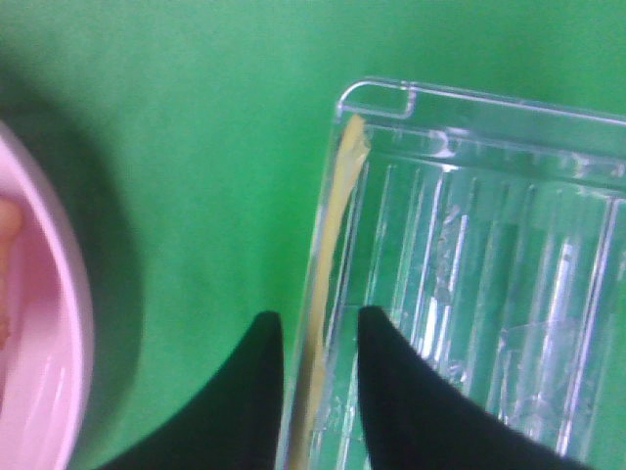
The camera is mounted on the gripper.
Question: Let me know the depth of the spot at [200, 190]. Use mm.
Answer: Approximately 183 mm.

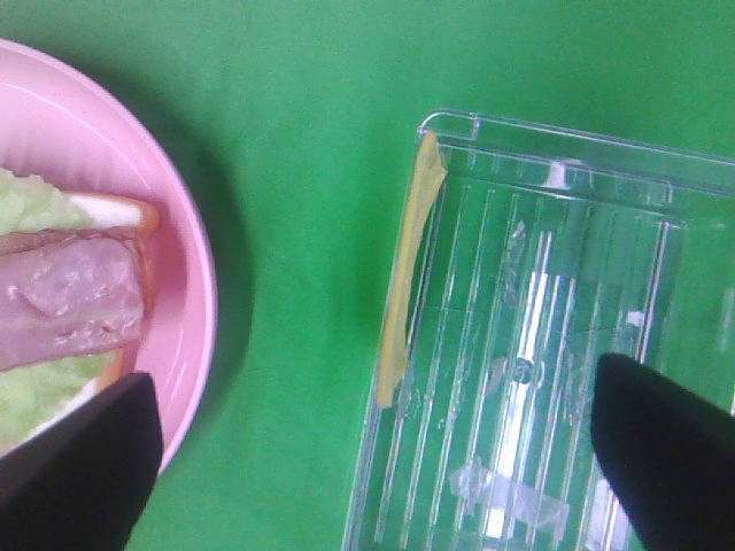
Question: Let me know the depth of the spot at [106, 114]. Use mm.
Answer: Approximately 228 mm.

